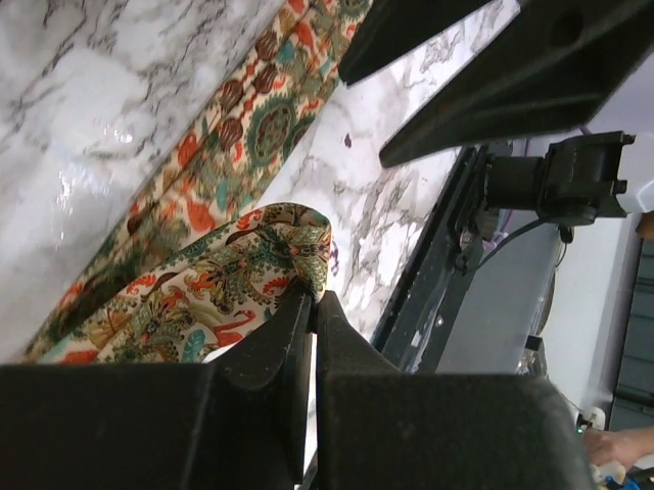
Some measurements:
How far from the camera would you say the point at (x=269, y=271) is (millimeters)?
The camera is 139mm from the point at (x=269, y=271).

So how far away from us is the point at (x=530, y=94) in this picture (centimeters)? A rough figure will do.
About 14cm.

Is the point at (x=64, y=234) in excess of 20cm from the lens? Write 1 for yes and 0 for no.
0

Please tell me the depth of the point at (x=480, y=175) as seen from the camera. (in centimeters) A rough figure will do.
46cm.

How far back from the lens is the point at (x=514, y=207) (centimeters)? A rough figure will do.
Maybe 46cm.

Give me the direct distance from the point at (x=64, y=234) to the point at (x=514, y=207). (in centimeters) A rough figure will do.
It comes to 44cm.

